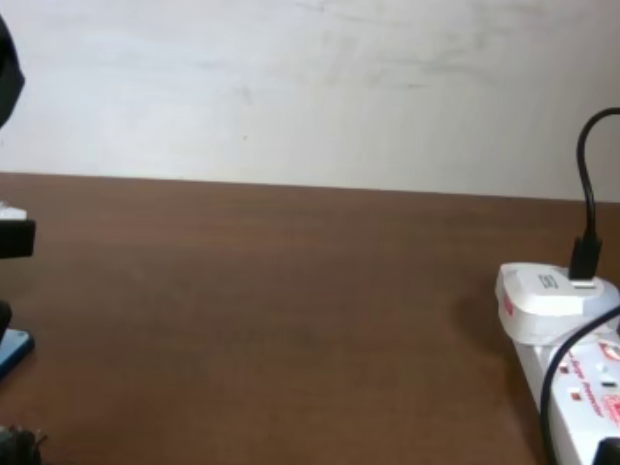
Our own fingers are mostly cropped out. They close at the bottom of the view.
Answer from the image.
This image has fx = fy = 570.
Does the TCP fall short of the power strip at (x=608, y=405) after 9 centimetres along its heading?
Yes
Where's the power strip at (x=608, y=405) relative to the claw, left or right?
I'm going with right.
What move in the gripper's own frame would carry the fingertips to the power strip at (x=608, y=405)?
Move the gripper 15.8 centimetres to the right, 13.5 centimetres down and 17.8 centimetres forward.
